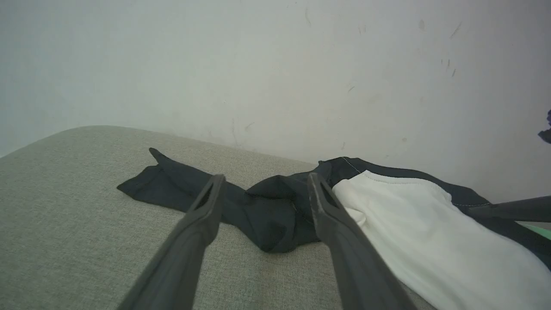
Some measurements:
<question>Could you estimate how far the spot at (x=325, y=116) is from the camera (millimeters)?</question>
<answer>475mm</answer>
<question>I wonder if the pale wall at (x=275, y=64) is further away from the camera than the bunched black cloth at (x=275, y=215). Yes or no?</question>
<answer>yes</answer>
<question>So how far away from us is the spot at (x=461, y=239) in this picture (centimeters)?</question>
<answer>21.0cm</answer>
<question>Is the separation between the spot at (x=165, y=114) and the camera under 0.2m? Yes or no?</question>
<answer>no</answer>
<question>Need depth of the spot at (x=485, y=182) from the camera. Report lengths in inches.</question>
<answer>20.0in</answer>
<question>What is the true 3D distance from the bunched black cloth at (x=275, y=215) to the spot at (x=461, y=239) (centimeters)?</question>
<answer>19.0cm</answer>
